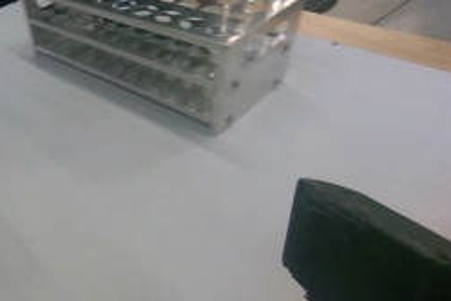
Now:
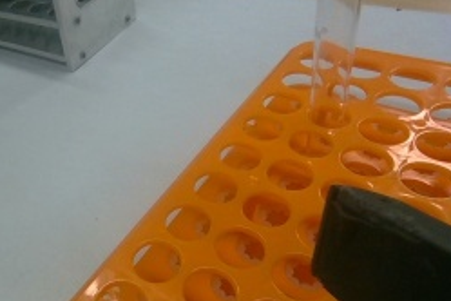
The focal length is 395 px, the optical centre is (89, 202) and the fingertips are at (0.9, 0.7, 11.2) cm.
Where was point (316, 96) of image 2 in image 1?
out of view
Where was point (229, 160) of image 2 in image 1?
out of view
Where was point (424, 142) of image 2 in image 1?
out of view
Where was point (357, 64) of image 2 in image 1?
out of view
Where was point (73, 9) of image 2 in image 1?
[235, 73]
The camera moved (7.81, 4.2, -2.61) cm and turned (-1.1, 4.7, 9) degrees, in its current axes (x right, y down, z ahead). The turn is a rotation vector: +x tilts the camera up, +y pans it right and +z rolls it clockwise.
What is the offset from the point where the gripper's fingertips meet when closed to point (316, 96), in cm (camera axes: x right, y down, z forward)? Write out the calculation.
Same point in image 1: out of view, so can't triangulate
Estimated depth ≈ 18.0 cm
Right of the camera = (x − centre x) × depth ÷ focal length = (316 − 89) × 18.0 ÷ 395 = 10.3 cm
Down from the camera = (y − centre y) × depth ÷ focal length = (96 − 202) × 18.0 ÷ 395 = -4.8 cm
Offset = (right, down, depth) − fingertips = (10.3, -4.8, 18.0) − (0.9, 0.7, 11.2) = (9.4, -5.5, 6.8) cm
Between the fingers? no
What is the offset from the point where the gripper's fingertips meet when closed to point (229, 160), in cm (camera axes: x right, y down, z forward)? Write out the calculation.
Same point in image 1: out of view, so can't triangulate
Estimated depth ≈ 18.0 cm
Right of the camera = (x − centre x) × depth ÷ focal length = (229 − 89) × 18.0 ÷ 395 = 6.4 cm
Down from the camera = (y − centre y) × depth ÷ focal length = (160 − 202) × 18.0 ÷ 395 = -1.9 cm
Offset = (right, down, depth) − fingertips = (6.4, -1.9, 18.0) − (0.9, 0.7, 11.2) = (5.5, -2.6, 6.8) cm
Between the fingers? no
